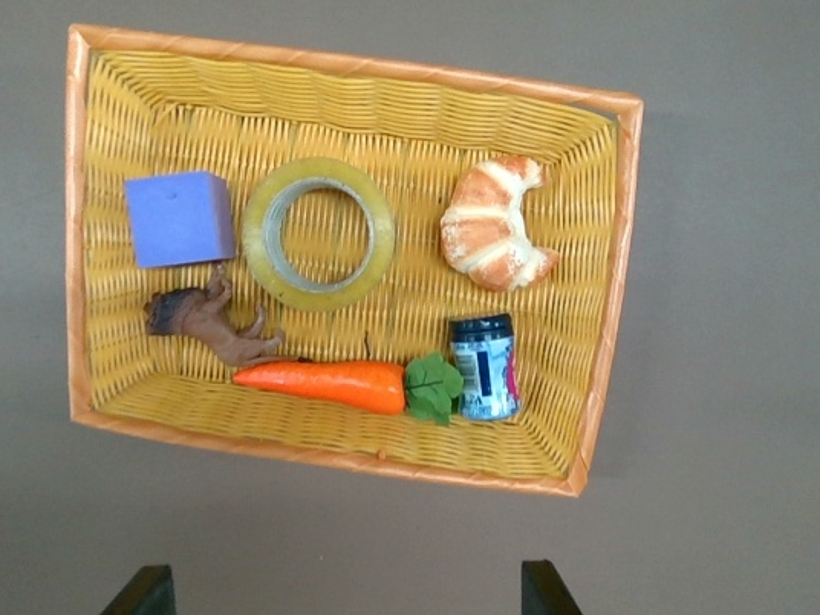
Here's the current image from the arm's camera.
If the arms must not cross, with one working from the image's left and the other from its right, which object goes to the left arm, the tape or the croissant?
The tape.
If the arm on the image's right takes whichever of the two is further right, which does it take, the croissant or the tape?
The croissant.
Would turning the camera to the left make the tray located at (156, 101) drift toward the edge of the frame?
No.
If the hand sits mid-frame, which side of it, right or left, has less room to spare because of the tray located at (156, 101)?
Left.
